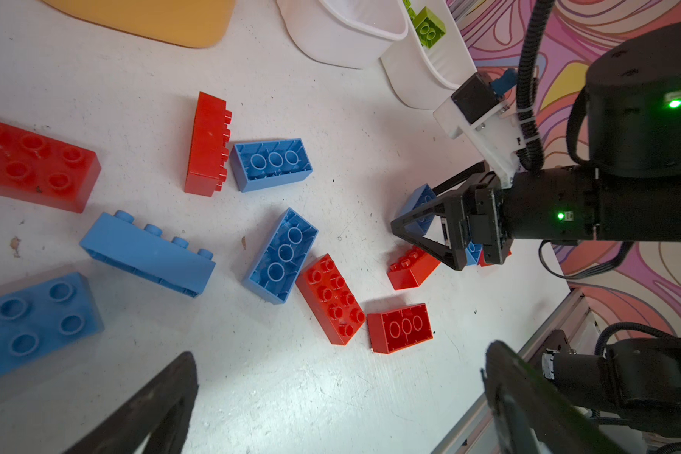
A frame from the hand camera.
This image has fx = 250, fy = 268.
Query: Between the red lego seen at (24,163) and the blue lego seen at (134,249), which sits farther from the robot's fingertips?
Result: red lego
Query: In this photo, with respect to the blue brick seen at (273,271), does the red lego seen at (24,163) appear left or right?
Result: left
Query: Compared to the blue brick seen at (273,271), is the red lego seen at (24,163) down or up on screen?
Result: up
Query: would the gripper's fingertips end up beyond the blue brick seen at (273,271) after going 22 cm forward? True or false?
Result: True
